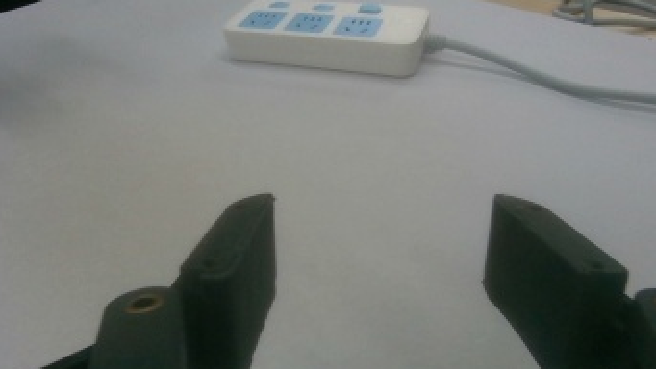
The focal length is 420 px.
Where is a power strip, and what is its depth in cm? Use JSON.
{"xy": [349, 37], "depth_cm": 32.2}
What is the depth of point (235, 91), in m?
0.333
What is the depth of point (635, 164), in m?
0.251
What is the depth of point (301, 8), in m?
0.369
